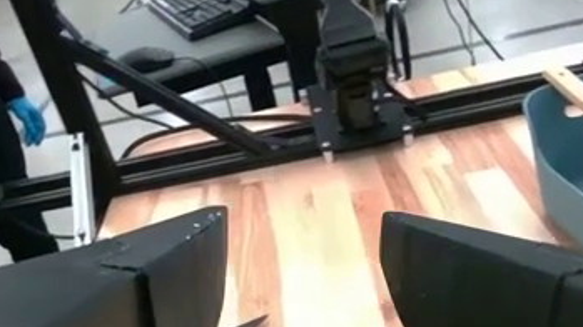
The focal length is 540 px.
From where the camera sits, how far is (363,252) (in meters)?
0.56

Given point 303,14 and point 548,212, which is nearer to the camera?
point 548,212

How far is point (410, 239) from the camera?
0.10 meters

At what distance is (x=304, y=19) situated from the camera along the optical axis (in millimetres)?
1002

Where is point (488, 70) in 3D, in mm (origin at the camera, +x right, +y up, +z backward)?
(302, 144, -848)

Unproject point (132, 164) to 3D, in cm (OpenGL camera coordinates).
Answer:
(-23.4, -0.1, -78.6)

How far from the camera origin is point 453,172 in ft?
2.13

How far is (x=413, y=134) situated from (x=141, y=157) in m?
0.40

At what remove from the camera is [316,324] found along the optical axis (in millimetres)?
493

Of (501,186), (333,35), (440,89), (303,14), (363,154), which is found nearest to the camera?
(501,186)

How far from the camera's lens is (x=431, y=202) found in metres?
0.61

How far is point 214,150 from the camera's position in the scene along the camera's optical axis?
775mm

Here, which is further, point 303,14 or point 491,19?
point 491,19

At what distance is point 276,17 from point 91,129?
440 millimetres

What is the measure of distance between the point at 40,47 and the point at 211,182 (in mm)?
276

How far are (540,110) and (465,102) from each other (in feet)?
0.78

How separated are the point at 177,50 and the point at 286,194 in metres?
0.50

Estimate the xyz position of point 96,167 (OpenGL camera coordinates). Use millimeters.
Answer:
(-267, -6, -726)

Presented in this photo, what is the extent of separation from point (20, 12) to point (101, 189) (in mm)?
254

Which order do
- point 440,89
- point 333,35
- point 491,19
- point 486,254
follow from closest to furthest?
point 486,254 → point 333,35 → point 440,89 → point 491,19

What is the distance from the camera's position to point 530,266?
6.7cm

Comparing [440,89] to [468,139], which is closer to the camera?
[468,139]

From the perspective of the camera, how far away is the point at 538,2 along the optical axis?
3.39 meters
